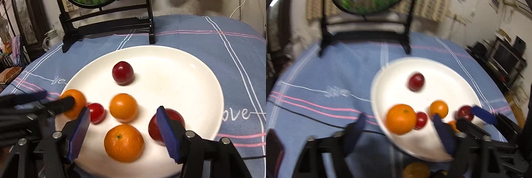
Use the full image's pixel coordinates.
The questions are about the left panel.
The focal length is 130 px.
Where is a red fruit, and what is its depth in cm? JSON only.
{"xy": [123, 72], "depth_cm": 21.9}
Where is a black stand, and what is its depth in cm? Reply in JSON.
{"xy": [105, 22], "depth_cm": 44.4}
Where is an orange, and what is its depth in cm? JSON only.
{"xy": [123, 108], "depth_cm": 16.2}
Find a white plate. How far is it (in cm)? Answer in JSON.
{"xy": [200, 85], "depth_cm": 17.8}
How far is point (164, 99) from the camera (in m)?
0.191
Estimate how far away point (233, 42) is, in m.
0.256
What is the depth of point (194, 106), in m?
0.162
